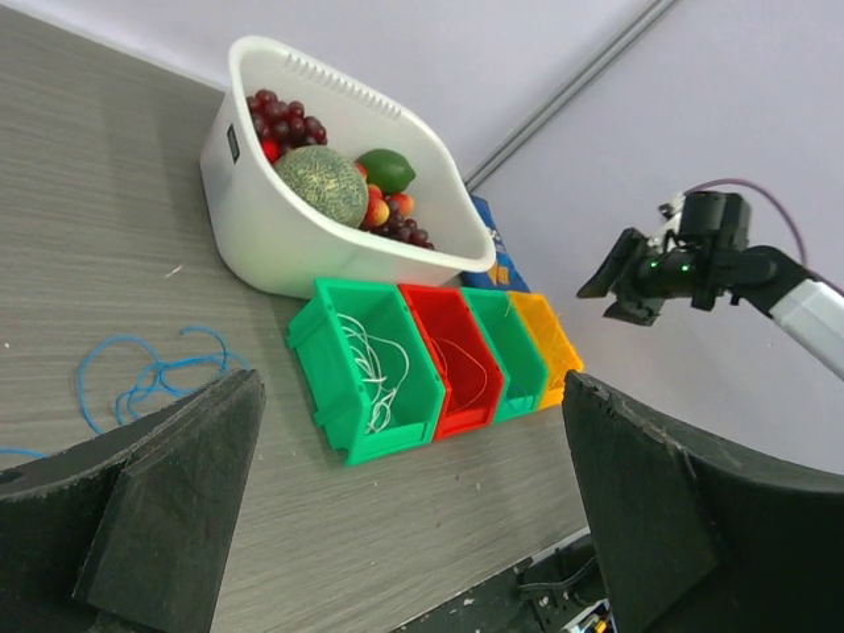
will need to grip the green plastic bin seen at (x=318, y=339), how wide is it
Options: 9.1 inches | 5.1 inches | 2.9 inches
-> 5.1 inches
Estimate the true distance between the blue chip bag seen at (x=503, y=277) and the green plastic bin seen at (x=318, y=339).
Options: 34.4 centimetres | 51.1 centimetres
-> 51.1 centimetres
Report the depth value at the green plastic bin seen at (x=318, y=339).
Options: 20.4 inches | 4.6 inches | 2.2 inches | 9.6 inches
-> 20.4 inches
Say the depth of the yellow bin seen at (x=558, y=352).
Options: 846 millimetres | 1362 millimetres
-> 846 millimetres
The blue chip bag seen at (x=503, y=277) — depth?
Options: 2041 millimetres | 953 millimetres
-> 953 millimetres
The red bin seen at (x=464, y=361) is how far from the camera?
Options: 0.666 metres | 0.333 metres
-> 0.666 metres
